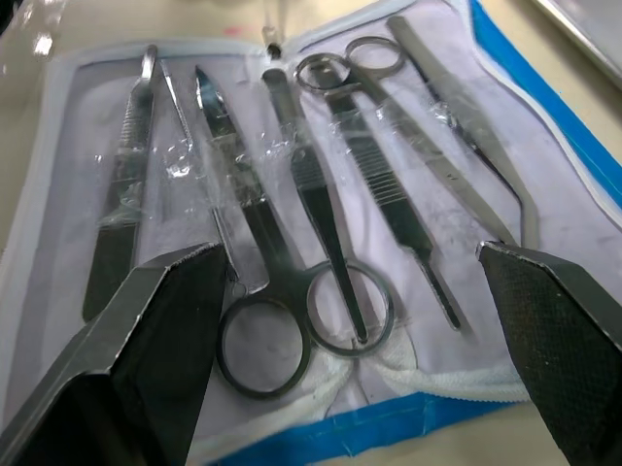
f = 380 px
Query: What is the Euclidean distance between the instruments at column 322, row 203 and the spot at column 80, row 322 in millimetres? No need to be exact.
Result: The distance is about 71 mm.
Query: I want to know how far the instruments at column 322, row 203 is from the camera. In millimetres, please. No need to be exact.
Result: Roughly 113 mm.
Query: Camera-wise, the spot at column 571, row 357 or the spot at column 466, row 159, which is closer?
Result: The spot at column 571, row 357 is in front.
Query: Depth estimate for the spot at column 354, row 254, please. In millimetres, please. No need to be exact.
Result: Maybe 104 mm.
